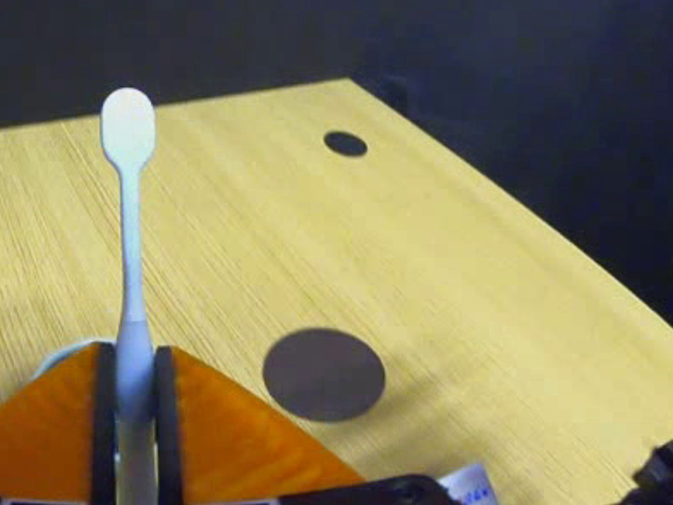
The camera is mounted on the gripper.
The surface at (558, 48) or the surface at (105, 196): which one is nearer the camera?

surface at (105, 196)

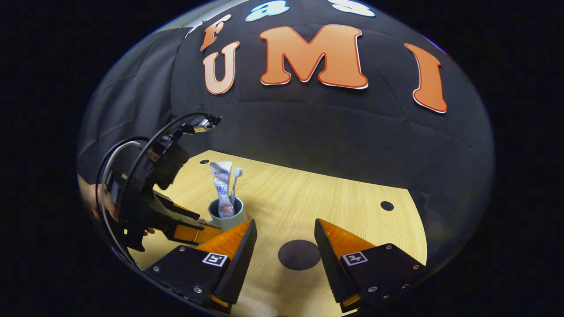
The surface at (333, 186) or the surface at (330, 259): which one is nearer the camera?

surface at (330, 259)

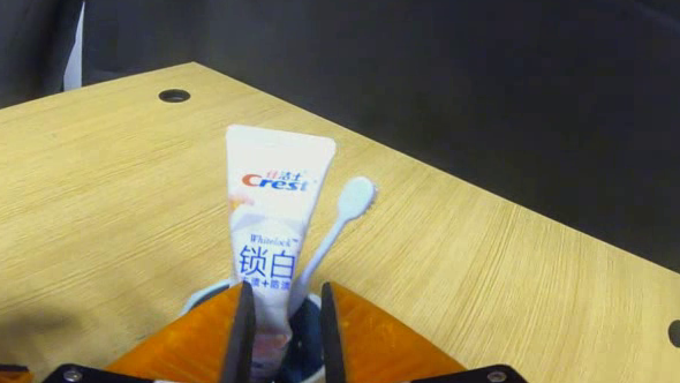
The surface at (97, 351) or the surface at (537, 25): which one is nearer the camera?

surface at (97, 351)

